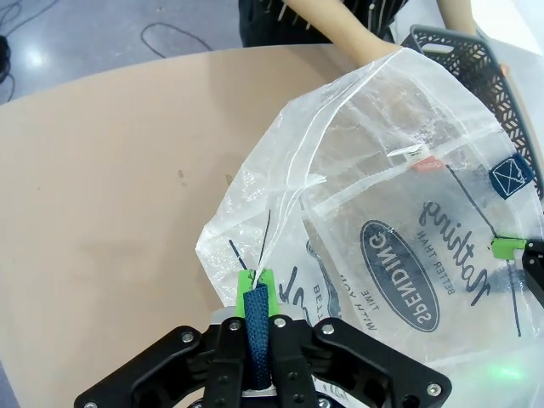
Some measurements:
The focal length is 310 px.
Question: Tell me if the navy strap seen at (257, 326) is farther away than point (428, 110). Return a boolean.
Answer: False

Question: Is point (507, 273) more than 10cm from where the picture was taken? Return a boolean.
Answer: True

